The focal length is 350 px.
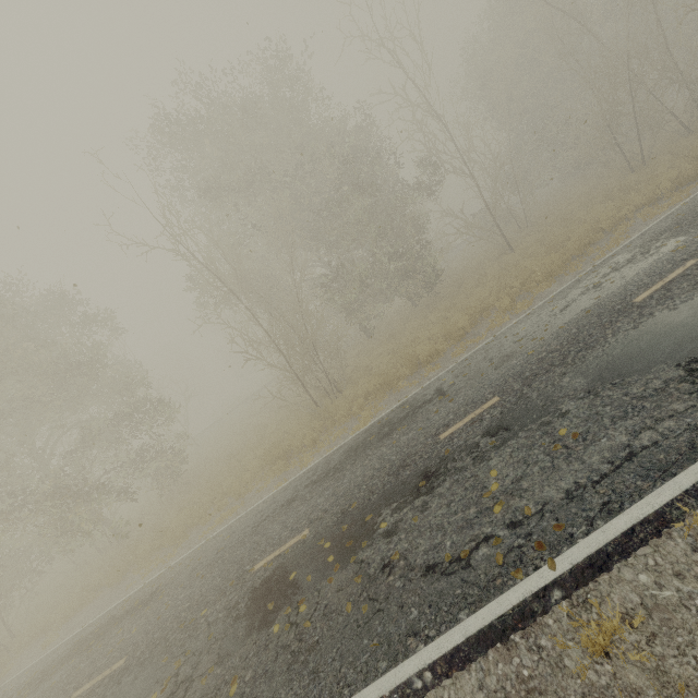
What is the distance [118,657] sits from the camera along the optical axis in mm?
7984

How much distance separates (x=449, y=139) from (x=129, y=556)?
2679 centimetres

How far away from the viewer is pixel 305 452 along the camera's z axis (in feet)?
42.9

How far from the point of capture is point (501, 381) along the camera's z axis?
7.97m

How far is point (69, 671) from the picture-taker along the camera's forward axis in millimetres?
8961

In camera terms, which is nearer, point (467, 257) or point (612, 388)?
point (612, 388)

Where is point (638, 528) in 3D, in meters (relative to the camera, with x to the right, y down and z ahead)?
(3.10, 1.92, 3.74)

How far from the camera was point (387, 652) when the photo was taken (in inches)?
167

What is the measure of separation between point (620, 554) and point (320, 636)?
4.04 m

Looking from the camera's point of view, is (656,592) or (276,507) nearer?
(656,592)

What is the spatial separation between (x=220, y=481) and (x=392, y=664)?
14331 mm

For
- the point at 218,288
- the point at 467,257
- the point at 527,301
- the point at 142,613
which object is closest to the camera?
the point at 142,613

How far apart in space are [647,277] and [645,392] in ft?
14.0

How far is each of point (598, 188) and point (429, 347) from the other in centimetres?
1694

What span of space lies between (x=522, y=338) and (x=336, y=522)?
650 centimetres

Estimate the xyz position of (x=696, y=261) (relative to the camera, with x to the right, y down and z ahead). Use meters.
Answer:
(7.17, -1.81, 7.20)

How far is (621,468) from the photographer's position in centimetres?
439

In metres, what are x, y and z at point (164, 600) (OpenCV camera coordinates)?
(-4.81, 6.54, 9.09)

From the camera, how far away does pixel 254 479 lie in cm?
1425

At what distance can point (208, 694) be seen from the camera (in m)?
5.37

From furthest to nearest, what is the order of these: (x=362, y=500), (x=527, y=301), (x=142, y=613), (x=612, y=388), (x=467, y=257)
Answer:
(x=467, y=257)
(x=527, y=301)
(x=142, y=613)
(x=362, y=500)
(x=612, y=388)

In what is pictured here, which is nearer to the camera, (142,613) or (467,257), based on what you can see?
(142,613)

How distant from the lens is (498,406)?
713cm
